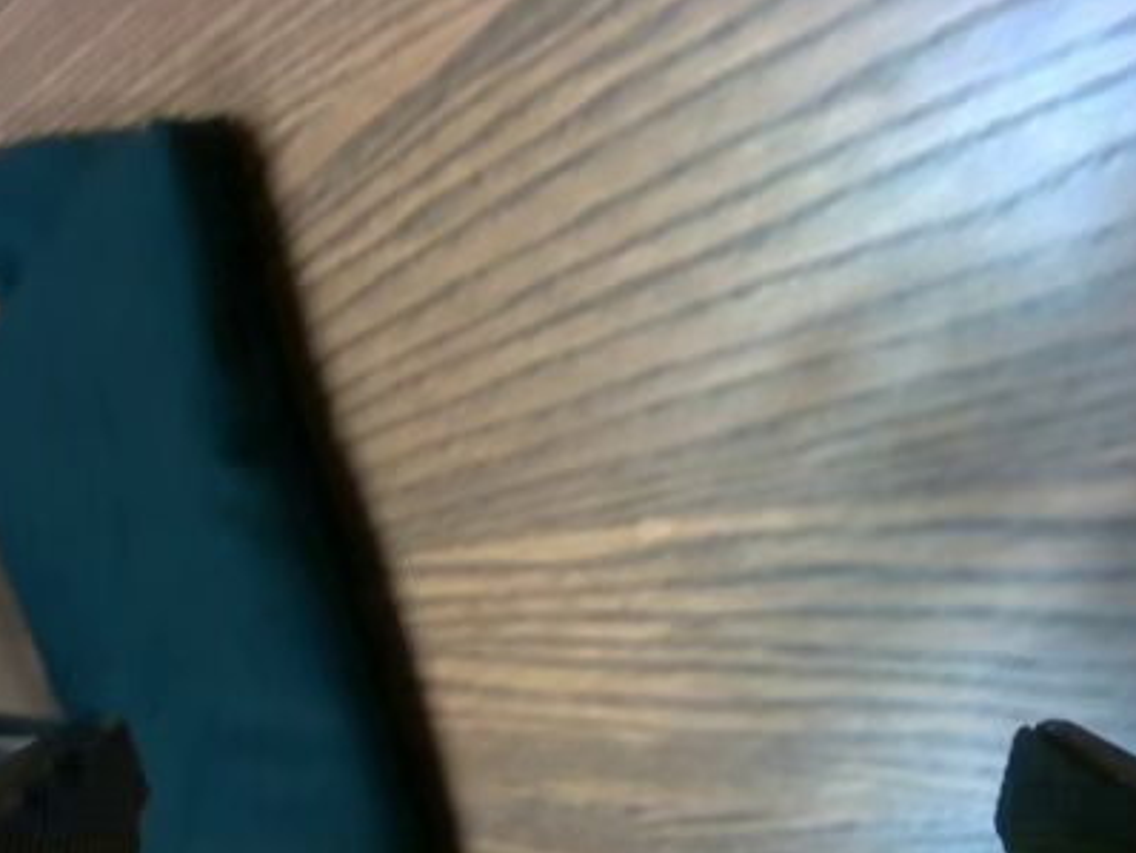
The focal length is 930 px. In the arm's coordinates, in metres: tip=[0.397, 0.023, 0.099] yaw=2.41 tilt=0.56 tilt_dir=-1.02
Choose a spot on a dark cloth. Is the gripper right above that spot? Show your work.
Dark cloth: at (132, 392)
Going straight down, the gripper lands at: (853, 479)
Error right in the image ≈ -0.196 m
Error up in the image ≈ -0.002 m
Image right, in the arm's axes = (cos(yaw), sin(yaw)) = (cos(2.41), sin(2.41)) = (-0.744, 0.668)
Image up, in the arm's axes = (-sin(yaw), cos(yaw)) = (-0.668, -0.744)
Move = error right * image right + error up * image up = -0.196 * (-0.744, 0.668) + (-0.002) * (-0.668, -0.744) = (0.147, -0.129) m
Goal = tip + move = (0.397, 0.023) + (0.147, -0.129) = (0.544, -0.106) m
Distance to move = sqrt(0.147^2 + (-0.129)^2) = 0.196 m
Lined up (within 0.02 m)? 0.196 >= 0.02, so no
